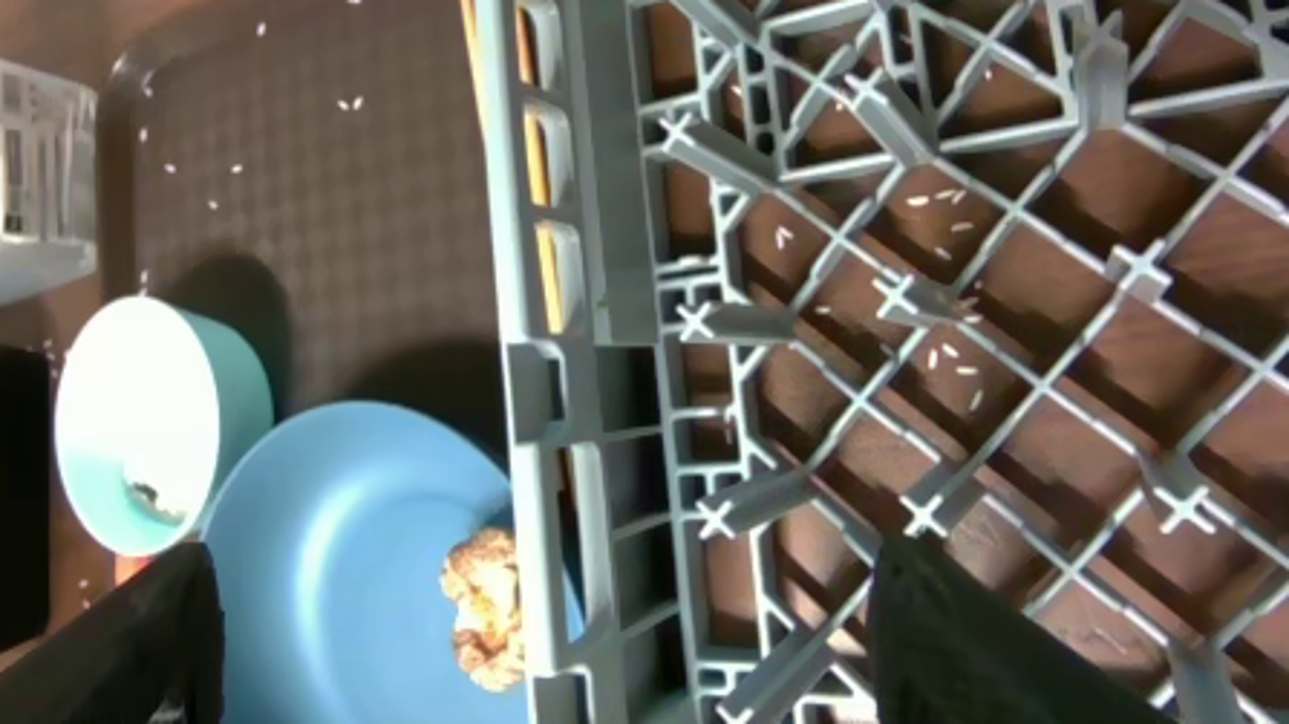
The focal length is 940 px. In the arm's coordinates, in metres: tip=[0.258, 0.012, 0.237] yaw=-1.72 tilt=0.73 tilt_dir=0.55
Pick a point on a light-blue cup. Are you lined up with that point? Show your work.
Light-blue cup: pixel (162, 396)
Where the gripper would land if lowered vertically: (926, 452)
Error right in the picture ≈ -0.359 m
Error up in the picture ≈ 0.012 m
Picture right, in the arm's axes = (cos(yaw), sin(yaw)) = (cos(-1.72), sin(-1.72)) = (-0.149, -0.989)
Picture up, in the arm's axes = (-sin(yaw), cos(yaw)) = (0.989, -0.149)
Move = error right * picture right + error up * picture up = -0.359 * (-0.149, -0.989) + 0.012 * (0.989, -0.149) = (0.065, 0.353) m
Target = tip + move = (0.258, 0.012) + (0.065, 0.353) = (0.323, 0.365) m
Length of the move = sqrt(0.065^2 + 0.353^2) = 0.359 m
Lined up (within 0.02 m)? 0.359 >= 0.02, so no
